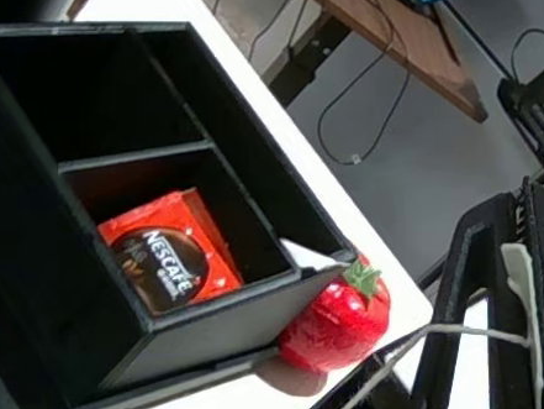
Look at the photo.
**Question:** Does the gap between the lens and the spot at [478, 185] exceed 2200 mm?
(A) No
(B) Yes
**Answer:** A

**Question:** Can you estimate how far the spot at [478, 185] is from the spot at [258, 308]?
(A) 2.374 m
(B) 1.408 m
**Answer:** B

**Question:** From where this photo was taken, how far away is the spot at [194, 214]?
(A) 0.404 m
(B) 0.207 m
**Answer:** A

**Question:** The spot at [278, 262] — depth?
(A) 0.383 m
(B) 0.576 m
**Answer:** A

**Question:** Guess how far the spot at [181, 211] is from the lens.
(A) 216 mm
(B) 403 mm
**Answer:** B

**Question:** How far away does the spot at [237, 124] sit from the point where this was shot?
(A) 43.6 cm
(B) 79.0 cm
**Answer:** A

